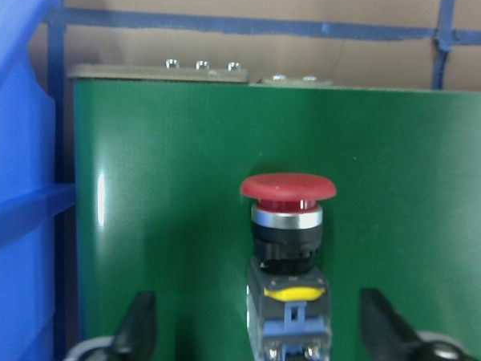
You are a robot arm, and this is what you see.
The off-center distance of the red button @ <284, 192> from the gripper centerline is 1 cm to the right.
